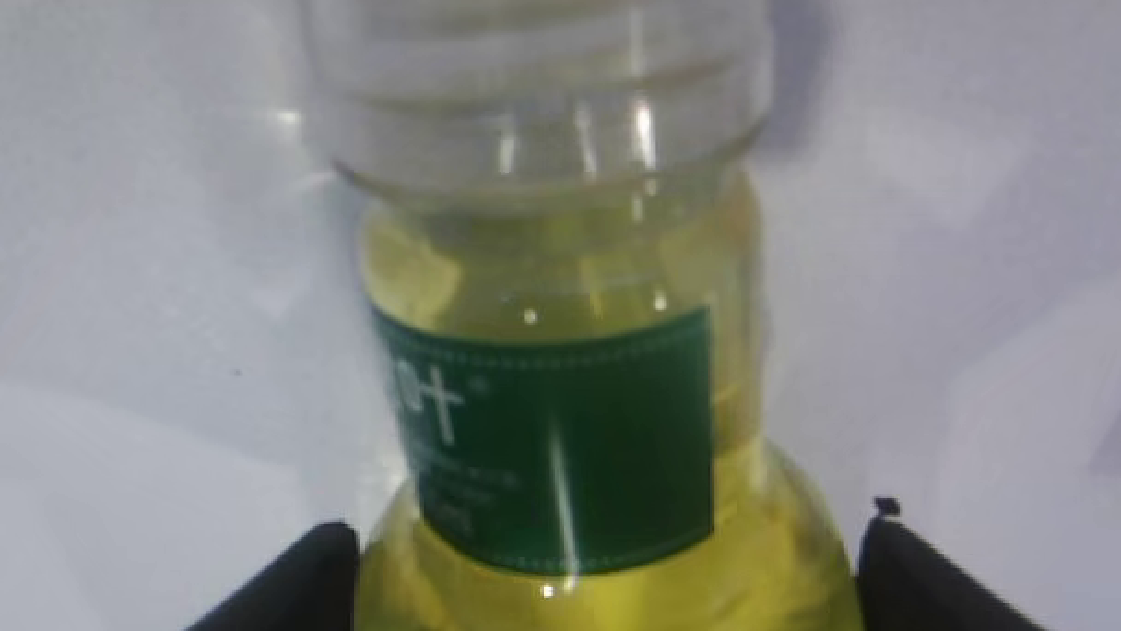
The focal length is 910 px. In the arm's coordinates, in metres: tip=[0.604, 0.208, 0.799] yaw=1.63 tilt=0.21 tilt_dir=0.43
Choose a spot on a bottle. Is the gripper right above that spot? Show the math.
Bottle: at (609, 615)
Going straight down, the gripper lands at: (608, 585)
Error right in the picture: about -0.002 m
Error up in the picture: about 0.020 m (measured parallel to the ground, though from here the point appears below the landing spot)
Picture right, in the arm's axes = (cos(yaw), sin(yaw)) = (cos(1.63), sin(1.63)) = (-0.059, 0.998)
Picture up, in the arm's axes = (-sin(yaw), cos(yaw)) = (-0.998, -0.059)
Move = error right * picture right + error up * picture up = -0.002 * (-0.059, 0.998) + 0.020 * (-0.998, -0.059) = (-0.020, -0.003) m
Goal = tip + move = (0.604, 0.208) + (-0.020, -0.003) = (0.584, 0.205) m
Length of the move = sqrt((-0.020)^2 + (-0.003)^2) = 0.02022 m
Lined up (within 0.02 m)? 0.02022 >= 0.02, so no
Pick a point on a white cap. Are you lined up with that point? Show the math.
White cap: at (485, 61)
Going straight down, the gripper lands at: (608, 585)
Error right in the picture: about -0.013 m
Error up in the picture: about 0.062 m
Picture right, in the arm's axes = (cos(yaw), sin(yaw)) = (cos(1.63), sin(1.63)) = (-0.059, 0.998)
Picture up, in the arm's axes = (-sin(yaw), cos(yaw)) = (-0.998, -0.059)
Move = error right * picture right + error up * picture up = -0.013 * (-0.059, 0.998) + 0.062 * (-0.998, -0.059) = (-0.061, -0.017) m
Goal = tip + move = (0.604, 0.208) + (-0.061, -0.017) = (0.543, 0.191) m
Length of the move = sqrt((-0.061)^2 + (-0.017)^2) = 0.063 m
Lined up (within 0.02 m)? 0.063 >= 0.02, so no
